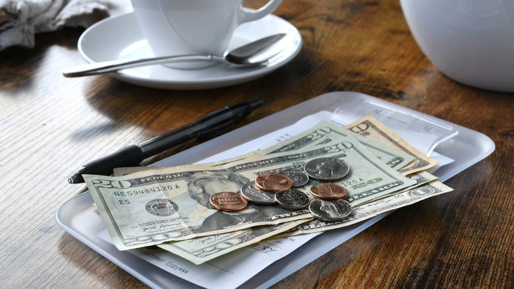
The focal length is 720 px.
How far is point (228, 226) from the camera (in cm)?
33.2
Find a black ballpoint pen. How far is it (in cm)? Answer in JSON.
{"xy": [169, 139], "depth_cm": 39.8}
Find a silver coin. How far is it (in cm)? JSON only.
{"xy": [327, 169], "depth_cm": 37.1}
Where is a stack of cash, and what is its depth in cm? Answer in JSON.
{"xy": [226, 231], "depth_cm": 32.9}
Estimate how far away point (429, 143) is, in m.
0.397
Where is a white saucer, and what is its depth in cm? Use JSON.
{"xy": [159, 76], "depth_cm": 46.7}
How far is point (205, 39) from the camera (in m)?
0.471
